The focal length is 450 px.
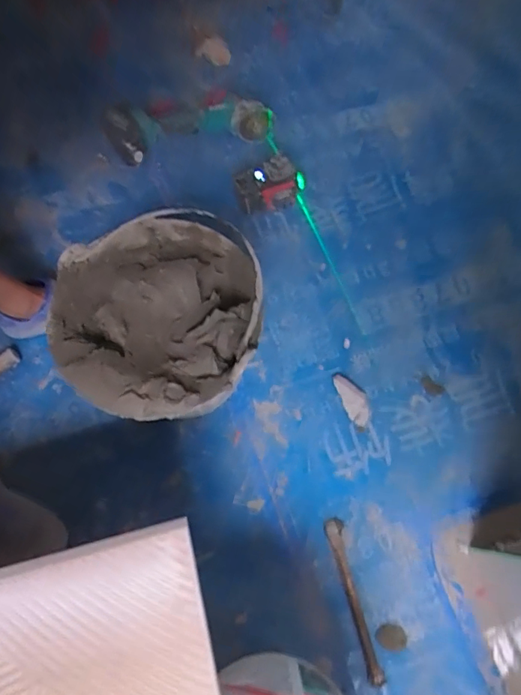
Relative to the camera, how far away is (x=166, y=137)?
946 mm

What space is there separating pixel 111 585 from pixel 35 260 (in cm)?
76.8

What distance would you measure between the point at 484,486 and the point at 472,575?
0.499 ft

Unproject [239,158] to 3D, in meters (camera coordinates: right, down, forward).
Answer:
(-0.045, -0.411, 0.980)

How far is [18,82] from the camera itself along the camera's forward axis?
3.363ft

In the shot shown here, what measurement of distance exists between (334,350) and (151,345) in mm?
376

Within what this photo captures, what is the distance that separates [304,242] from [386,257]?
17.8 centimetres

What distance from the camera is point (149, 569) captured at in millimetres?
451

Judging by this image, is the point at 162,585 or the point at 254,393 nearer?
the point at 162,585

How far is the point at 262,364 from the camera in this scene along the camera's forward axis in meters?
0.87

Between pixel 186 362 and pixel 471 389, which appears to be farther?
pixel 471 389

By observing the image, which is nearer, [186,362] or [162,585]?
[162,585]

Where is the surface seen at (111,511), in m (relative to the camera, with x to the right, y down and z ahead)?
(-0.264, 0.290, 0.799)

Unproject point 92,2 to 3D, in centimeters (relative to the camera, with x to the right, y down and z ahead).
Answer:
(-39.0, -79.9, 104.5)

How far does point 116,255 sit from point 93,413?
1.087 ft

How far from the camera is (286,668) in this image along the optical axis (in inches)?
27.81

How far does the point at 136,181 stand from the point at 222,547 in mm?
760

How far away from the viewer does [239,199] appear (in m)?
0.92

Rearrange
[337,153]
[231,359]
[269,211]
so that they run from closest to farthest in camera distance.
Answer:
[231,359]
[269,211]
[337,153]

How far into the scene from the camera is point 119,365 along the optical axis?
2.086 feet

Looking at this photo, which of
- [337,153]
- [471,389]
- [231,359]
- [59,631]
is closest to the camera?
[59,631]

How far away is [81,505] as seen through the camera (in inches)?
31.49

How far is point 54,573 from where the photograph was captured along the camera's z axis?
45.2cm
